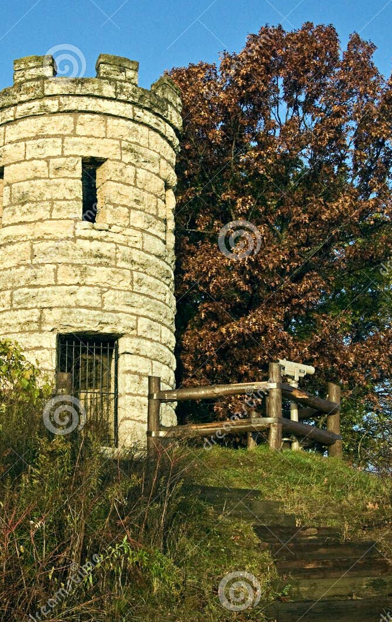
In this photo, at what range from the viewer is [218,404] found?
15633 mm

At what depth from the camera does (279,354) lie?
16.1m

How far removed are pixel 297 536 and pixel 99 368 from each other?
5.36 meters

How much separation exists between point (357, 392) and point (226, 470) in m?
6.83

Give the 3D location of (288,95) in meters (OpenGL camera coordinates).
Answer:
(1.75, 4.08, -18.29)

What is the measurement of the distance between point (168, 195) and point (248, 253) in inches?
95.5

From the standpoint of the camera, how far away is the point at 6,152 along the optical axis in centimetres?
1395

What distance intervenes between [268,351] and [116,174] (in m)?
4.25

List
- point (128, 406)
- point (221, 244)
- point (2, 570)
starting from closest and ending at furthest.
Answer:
1. point (2, 570)
2. point (128, 406)
3. point (221, 244)

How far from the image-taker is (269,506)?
9735 millimetres

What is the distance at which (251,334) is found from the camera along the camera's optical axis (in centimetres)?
1610

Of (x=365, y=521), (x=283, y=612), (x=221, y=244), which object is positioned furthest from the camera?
(x=221, y=244)

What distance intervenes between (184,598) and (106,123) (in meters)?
8.43

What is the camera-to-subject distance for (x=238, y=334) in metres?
16.0

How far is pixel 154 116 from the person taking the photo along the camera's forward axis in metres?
14.5

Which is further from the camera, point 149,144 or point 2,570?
point 149,144

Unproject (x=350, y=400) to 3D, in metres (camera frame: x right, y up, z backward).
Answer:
(2.84, -1.65, -17.59)

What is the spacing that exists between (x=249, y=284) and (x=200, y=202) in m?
2.07

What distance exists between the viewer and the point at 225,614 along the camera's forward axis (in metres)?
7.03

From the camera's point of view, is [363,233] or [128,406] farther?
[363,233]

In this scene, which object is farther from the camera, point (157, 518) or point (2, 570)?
point (157, 518)

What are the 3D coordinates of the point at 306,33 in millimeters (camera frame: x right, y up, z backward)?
(2079, 5255, -18325)

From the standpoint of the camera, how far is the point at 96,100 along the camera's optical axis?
45.3 feet
